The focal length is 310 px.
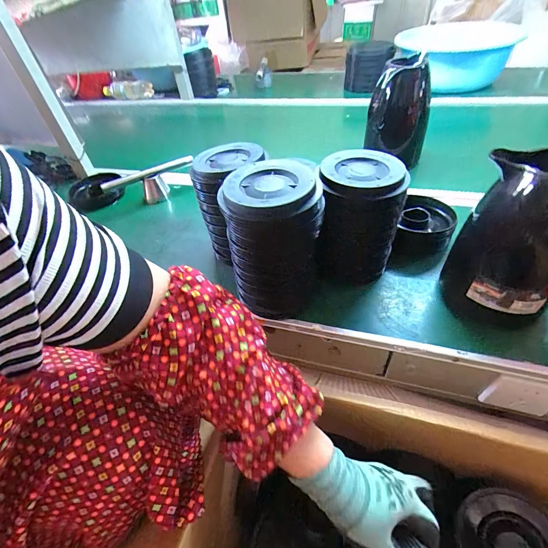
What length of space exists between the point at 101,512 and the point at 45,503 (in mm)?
50

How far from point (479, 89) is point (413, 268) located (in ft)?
2.958

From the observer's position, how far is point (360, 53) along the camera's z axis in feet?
3.217

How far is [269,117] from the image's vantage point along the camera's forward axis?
1030 millimetres

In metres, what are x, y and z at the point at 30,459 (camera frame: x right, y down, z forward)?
(-0.223, 0.170, 0.288)

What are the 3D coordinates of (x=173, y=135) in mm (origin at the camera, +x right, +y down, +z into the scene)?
(-407, -561, 1272)

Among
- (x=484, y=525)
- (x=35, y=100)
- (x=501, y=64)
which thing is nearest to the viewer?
(x=484, y=525)

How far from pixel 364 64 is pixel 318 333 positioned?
3.350ft

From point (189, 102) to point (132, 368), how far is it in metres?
1.147

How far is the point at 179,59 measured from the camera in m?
1.093

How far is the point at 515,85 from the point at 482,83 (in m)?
0.118

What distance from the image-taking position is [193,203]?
71.6cm

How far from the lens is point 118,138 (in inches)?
53.04

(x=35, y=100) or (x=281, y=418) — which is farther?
(x=35, y=100)

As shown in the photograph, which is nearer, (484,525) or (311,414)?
(311,414)

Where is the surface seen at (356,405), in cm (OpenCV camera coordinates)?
(10.2, 16.3, 38.9)

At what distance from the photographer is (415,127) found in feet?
2.239

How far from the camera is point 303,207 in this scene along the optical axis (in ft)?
1.114

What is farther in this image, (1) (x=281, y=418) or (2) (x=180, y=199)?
(2) (x=180, y=199)

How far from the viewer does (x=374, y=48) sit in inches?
37.48

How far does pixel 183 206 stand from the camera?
72.9 cm

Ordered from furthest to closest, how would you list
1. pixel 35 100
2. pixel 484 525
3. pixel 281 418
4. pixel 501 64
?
1. pixel 501 64
2. pixel 35 100
3. pixel 484 525
4. pixel 281 418

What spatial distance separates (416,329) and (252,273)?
0.771 feet
